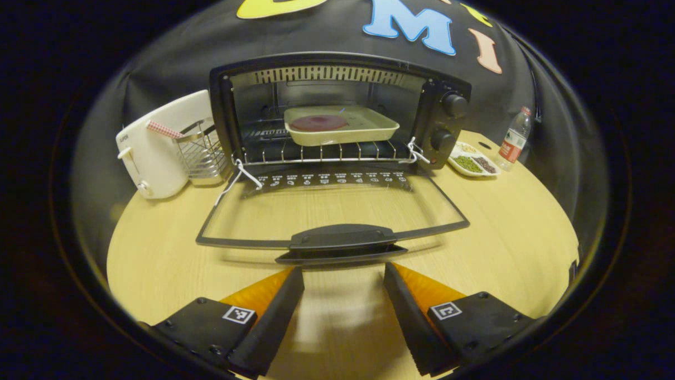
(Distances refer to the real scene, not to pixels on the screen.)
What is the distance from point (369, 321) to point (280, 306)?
0.287 feet

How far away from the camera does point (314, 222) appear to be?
215 mm

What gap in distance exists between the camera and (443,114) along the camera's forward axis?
206mm

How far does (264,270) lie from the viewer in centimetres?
16.1

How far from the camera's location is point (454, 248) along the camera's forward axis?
180 mm

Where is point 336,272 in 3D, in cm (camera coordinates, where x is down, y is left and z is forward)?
(9.3, 0.1, 16.1)

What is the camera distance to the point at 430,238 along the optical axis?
196 millimetres

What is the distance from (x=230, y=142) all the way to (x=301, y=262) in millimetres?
205

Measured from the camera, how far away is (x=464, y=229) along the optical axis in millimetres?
204

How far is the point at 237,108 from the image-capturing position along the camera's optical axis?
0.199 m

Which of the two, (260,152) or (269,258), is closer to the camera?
(269,258)

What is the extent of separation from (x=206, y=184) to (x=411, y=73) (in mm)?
376

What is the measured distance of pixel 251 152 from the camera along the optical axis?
252mm

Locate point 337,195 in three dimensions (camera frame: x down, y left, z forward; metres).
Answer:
(0.008, 0.000, 0.256)

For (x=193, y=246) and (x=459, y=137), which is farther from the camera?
(x=459, y=137)

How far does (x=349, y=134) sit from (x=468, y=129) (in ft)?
2.388

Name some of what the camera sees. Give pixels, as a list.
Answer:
- door handle (342, 238)
- cream tray (340, 124)
- round reddish food (318, 123)
- wooden table (510, 232)

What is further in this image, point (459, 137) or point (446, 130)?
point (459, 137)
